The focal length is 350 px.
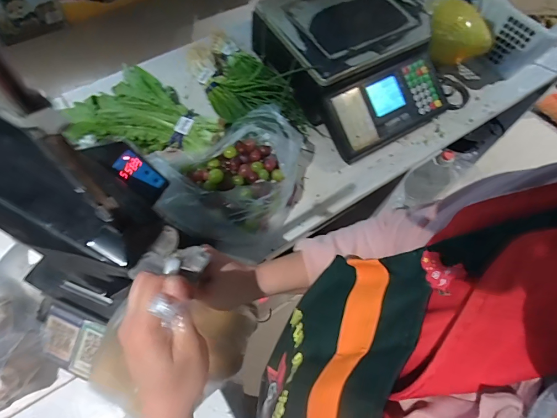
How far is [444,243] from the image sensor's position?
10.38 inches

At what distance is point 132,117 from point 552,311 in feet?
2.511

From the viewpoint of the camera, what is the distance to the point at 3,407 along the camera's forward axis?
563 mm

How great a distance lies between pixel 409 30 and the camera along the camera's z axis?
2.621 ft

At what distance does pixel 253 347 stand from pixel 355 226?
1.218 ft

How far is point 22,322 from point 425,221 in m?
0.663

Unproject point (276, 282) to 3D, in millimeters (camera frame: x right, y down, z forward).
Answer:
(-3, 89, 425)

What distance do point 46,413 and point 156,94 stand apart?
2.102 feet

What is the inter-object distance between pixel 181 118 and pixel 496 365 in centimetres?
72.2

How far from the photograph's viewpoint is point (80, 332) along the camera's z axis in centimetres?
56.8

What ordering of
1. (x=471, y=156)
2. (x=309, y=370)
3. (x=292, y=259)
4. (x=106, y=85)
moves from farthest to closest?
(x=471, y=156)
(x=106, y=85)
(x=292, y=259)
(x=309, y=370)

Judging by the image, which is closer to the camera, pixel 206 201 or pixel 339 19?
pixel 206 201

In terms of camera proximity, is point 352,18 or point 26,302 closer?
point 26,302

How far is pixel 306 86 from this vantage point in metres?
0.787

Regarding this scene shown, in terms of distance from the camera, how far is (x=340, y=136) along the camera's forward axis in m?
0.772

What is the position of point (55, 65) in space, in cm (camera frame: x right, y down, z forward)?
(-131.5, -84.2, 206.6)

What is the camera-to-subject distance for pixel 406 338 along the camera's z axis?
24.8 cm

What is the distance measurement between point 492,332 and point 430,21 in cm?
83.7

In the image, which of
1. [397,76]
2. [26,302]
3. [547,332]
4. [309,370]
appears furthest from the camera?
[397,76]

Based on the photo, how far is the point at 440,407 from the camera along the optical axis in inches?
8.19

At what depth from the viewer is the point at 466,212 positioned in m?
0.272

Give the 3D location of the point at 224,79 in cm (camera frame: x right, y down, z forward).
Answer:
(-12.8, -30.4, 83.0)

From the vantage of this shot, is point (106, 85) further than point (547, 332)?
Yes
